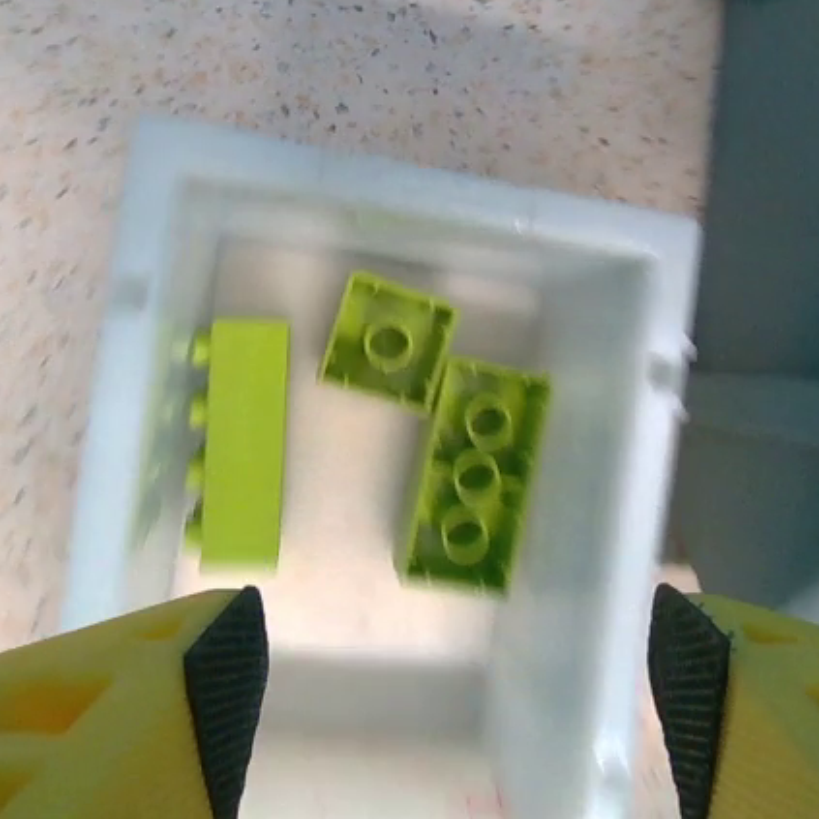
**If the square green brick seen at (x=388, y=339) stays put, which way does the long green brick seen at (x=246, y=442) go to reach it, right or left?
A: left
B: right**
B

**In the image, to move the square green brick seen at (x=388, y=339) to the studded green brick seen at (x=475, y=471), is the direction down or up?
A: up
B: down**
B

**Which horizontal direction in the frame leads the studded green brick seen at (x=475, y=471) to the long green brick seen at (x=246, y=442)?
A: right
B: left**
B

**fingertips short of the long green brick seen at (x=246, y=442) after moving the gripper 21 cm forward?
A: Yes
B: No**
B

